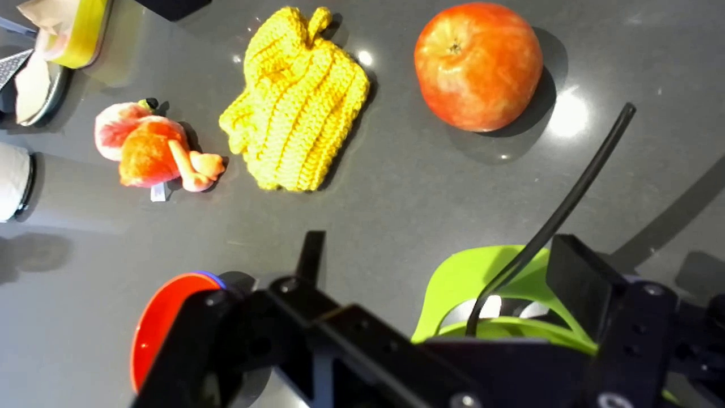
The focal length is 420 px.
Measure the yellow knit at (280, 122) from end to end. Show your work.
True span ≈ 16.5 cm
Endpoints: (253, 177), (324, 39)
Apparent span = sqrt((324 - 253)^2 + (177 - 39)^2) = 155 px
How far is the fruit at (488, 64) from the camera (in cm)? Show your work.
True span ≈ 8.6 cm
Endpoints: (418, 82), (541, 51)
Apparent span = sqrt((541 - 418)^2 + (82 - 51)^2) = 127 px
Depth = focal length * true span / apparent span = 420 * 8.6 / 127 = 28.4 cm
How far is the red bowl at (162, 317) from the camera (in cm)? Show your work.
True span ≈ 11.6 cm
Endpoints: (130, 362), (204, 272)
Apparent span = sqrt((204 - 130)^2 + (362 - 272)^2) = 117 px
Depth = focal length * true span / apparent span = 420 * 11.6 / 117 = 41.6 cm
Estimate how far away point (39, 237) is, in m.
0.780
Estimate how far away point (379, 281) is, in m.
0.367
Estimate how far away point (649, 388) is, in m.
0.072
